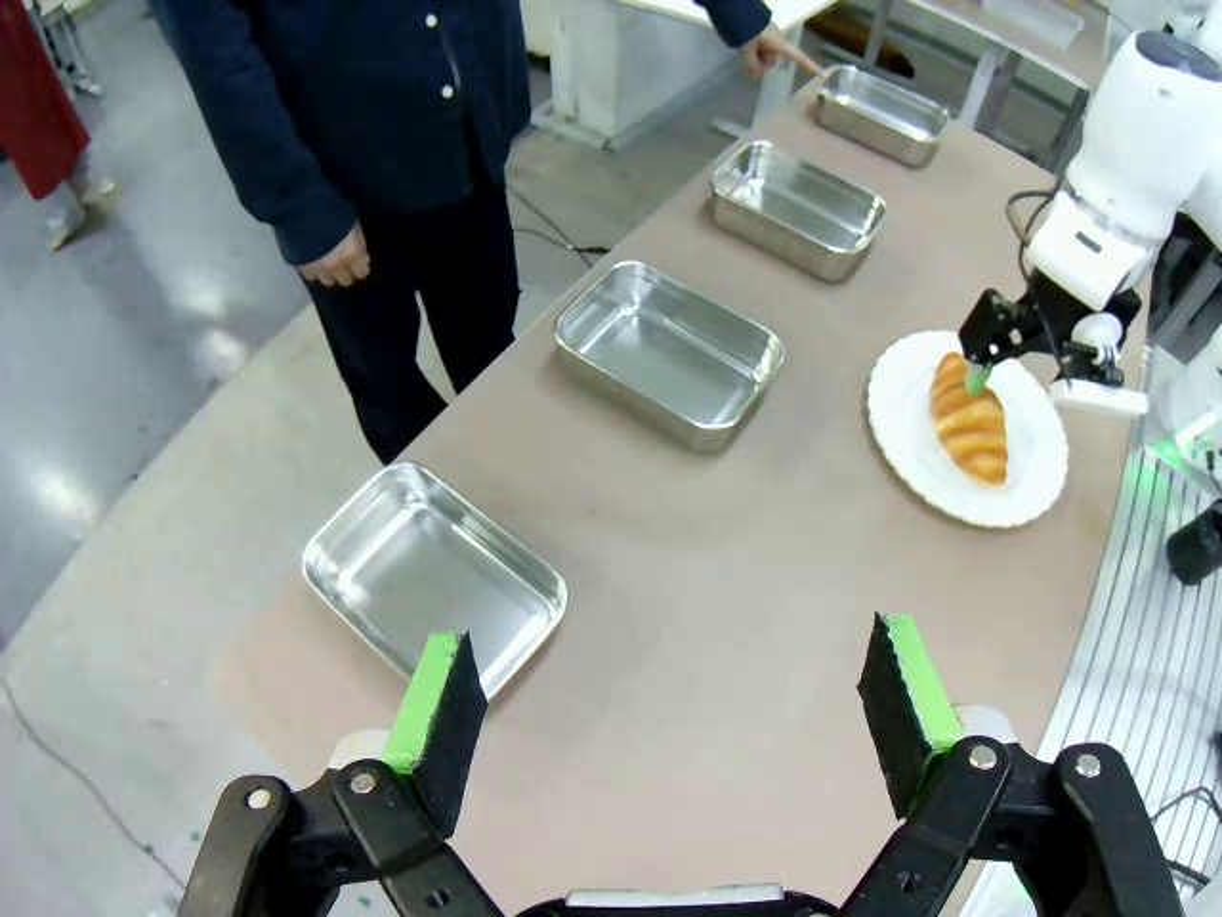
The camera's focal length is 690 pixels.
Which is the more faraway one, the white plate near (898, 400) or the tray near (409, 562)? white plate
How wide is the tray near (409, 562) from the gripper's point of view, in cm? 12.8
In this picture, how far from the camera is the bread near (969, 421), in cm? 57.9
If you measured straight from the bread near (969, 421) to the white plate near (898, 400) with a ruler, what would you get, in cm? 7.2
